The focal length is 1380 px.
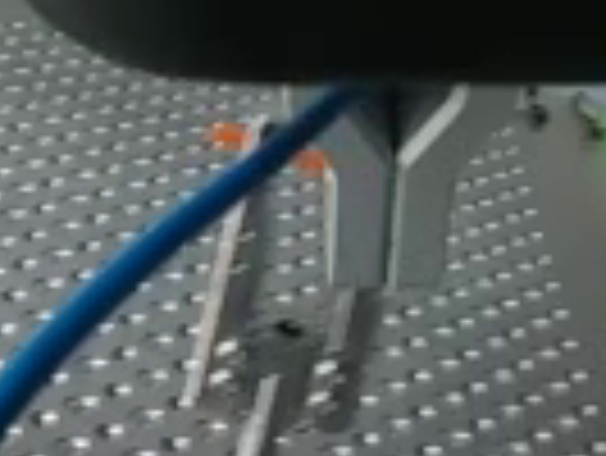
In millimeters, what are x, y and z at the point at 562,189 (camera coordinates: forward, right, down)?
(631, 118, -18)

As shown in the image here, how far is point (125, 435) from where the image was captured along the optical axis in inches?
16.32

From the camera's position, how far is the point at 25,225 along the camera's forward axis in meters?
0.501

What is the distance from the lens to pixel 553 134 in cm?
68.5

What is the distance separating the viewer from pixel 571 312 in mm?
538

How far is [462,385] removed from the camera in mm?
478

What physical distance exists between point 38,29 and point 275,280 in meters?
0.216

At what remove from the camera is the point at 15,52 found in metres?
0.623

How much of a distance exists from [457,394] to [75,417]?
0.437 feet

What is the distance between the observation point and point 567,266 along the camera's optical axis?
22.40 inches

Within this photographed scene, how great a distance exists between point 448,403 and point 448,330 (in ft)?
0.142

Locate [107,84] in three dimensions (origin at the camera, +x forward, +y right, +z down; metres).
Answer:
(0.616, -0.088, -0.064)

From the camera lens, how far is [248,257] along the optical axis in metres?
0.250

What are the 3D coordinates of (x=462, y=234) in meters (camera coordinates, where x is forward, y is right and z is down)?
(0.572, 0.066, 0.003)

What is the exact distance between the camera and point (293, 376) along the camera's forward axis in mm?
263

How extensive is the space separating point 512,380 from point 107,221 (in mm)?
160

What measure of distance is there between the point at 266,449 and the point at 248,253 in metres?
0.045
